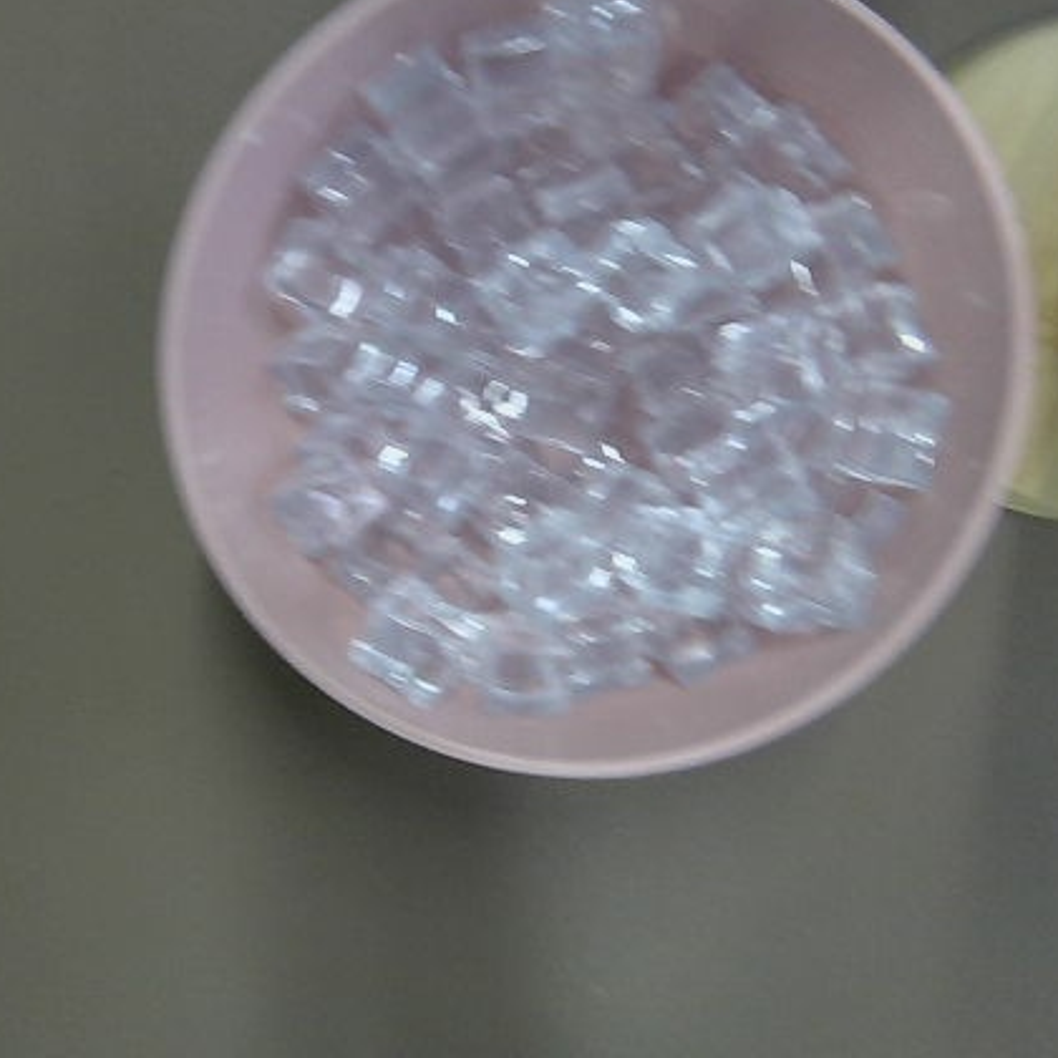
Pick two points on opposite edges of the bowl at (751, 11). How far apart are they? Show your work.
Actual span ≈ 21.6 cm
Opposite edges: (159, 351), (1031, 351)
Span in pixels = 1031 - 159 = 872 px
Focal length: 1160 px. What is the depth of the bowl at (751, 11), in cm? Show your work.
Depth = focal length * actual span / span in pixels = 1160 * 21.6 / 872 = 28.7 cm
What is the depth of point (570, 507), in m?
0.318
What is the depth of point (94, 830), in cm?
38.2
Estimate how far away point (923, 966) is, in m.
0.356
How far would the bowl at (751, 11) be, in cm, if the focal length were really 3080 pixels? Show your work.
Depth = focal length * actual span / span in pixels = 3080 * 21.6 / 872 = 76.3 cm
